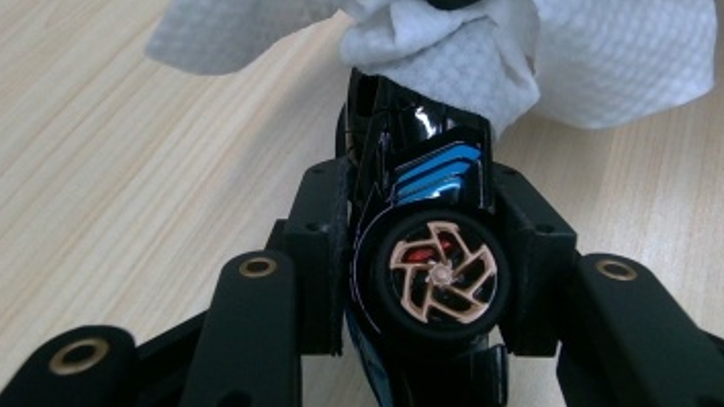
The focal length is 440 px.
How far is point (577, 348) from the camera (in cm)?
6.7
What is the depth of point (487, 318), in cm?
7.0
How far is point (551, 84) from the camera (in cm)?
10.0
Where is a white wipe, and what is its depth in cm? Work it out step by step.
Location: (581, 46)
Edge pixels: (160, 25), (714, 25)
Size in the image = 714 - 160 = 554 px
Real size ~ 12.0 cm
Depth = focal length * real size / size in the image = 440 * 12.0 / 554 = 9.5 cm
